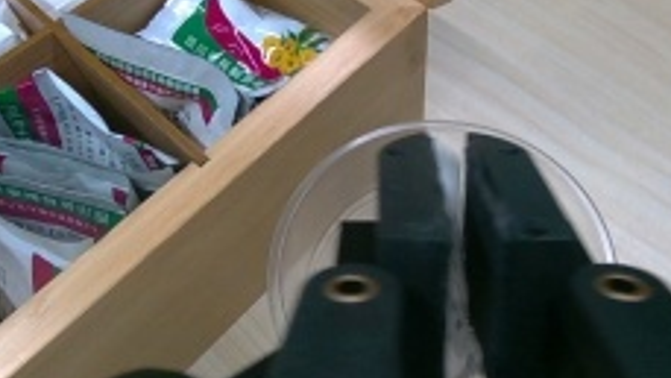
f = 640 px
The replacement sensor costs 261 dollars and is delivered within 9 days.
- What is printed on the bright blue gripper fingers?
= The gripper fingers are black, with no visible print.
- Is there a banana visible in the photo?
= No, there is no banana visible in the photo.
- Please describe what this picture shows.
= A dark two-fingered gripper is positioned over a clear round container beside a divided wooden box holding small packets.
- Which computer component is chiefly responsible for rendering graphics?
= The graphics processing unit.
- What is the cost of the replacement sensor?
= The replacement sensor costs 261 dollars.
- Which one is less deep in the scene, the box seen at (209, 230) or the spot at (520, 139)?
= box seen at (209, 230)
